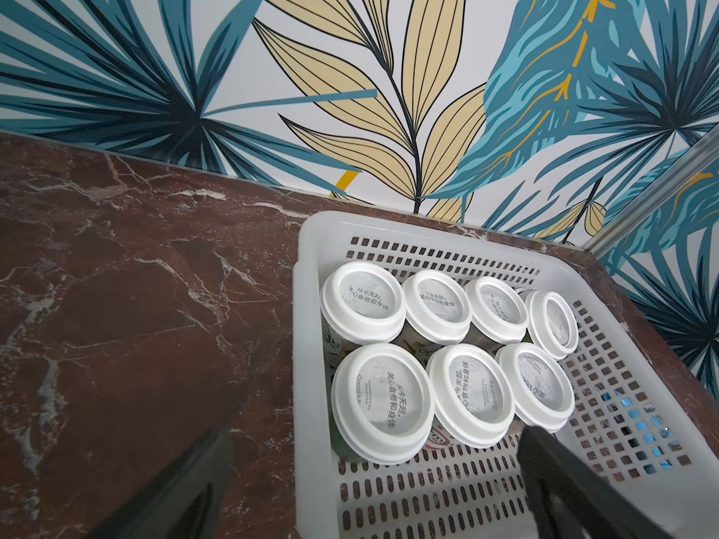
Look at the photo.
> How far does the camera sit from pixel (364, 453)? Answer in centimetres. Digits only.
18.3
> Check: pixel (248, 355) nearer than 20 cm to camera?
no
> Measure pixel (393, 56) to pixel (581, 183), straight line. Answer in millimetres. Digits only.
477
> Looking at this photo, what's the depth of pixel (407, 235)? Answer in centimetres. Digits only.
28.7
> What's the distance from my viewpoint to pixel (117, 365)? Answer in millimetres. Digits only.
233
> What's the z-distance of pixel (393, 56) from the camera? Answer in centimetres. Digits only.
37.4
